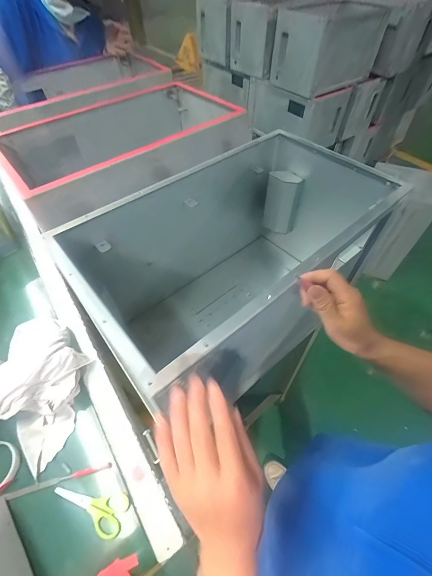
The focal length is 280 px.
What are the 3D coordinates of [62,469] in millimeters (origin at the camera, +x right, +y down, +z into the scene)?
(-270, 320, 489)

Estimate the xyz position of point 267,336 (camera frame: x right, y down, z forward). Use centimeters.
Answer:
(9.1, 8.4, 48.6)

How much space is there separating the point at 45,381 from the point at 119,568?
1.058ft

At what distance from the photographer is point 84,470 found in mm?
486

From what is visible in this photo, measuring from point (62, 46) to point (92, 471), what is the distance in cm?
123.4

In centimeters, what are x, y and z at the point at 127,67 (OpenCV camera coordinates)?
(-33.0, -82.1, 103.0)

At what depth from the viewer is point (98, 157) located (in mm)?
770

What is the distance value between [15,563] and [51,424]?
19.1 centimetres

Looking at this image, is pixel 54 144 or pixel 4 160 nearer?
pixel 4 160

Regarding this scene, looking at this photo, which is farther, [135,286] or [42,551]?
[135,286]

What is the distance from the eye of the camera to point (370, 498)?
233mm

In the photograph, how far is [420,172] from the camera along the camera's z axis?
4.583 ft

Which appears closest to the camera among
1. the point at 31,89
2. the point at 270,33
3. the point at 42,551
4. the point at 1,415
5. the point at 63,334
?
the point at 42,551

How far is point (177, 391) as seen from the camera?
235 millimetres

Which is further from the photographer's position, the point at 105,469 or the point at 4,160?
the point at 4,160

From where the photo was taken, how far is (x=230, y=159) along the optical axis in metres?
0.558

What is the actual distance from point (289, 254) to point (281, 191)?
20.0 centimetres

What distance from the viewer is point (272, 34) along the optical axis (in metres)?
1.427

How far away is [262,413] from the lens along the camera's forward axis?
1126 millimetres

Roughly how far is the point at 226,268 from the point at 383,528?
629 millimetres

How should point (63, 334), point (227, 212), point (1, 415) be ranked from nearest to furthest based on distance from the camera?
point (1, 415) → point (63, 334) → point (227, 212)

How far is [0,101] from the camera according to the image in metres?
0.825

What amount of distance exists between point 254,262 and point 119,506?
1.962 feet
